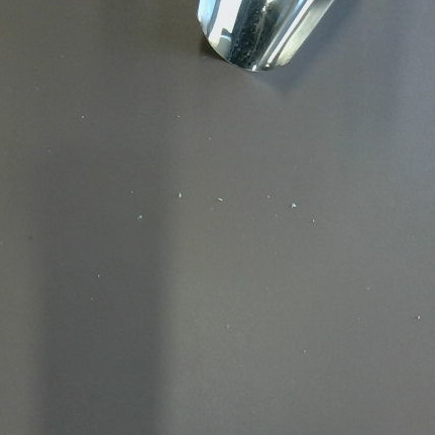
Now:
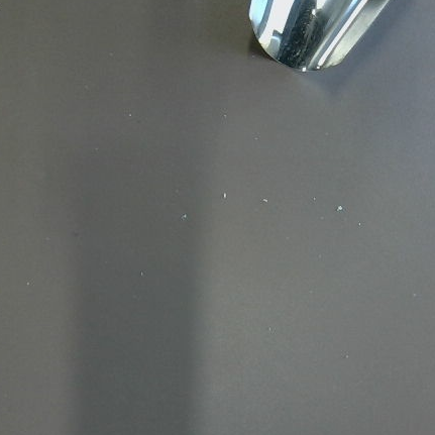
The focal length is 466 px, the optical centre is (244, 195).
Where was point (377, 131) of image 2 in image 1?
[328, 129]
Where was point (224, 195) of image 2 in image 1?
[179, 195]
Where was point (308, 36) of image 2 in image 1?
[258, 37]
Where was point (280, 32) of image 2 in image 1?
[229, 32]
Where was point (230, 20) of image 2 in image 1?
[181, 21]
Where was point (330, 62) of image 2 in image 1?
[279, 61]
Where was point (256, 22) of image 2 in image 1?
[205, 22]
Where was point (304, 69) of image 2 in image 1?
[254, 68]
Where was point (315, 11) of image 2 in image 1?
[264, 12]
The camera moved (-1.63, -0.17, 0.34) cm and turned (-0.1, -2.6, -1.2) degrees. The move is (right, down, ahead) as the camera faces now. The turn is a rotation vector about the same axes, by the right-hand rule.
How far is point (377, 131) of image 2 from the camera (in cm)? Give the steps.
Match in image 1: (328, 129)
Lens distortion: small
With the camera's turn undone = (328, 129) rotated by (0.1, 2.6, 1.2) degrees = (351, 130)
Parallax in x = 351 − 377 = -26 px
Pixels from centre = 351 − 244 = 107 px
Depth = (focal length × move right − pixels from centre × move ahead) / parallax = (466 × (-1.63) − 107 × 0.34) / (-26) = (-759.58 − 36.38) / (-26) = -795.96 / (-26) = 30.6 cm
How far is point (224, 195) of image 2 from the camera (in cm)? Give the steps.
Match in image 1: (179, 195)
Lens distortion: small
With the camera's turn undone = (179, 195) rotated by (0.1, 2.6, 1.2) degrees = (200, 193)
Parallax in x = 200 − 224 = -24 px
Pixels from centre = 200 − 244 = -44 px
Depth = (focal length × move right − pixels from centre × move ahead) / parallax = (466 × (-1.63) − (-44) × 0.34) / (-24) = (-759.58 − (-14.96)) / (-24) = -744.62 / (-24) = 31.0 cm
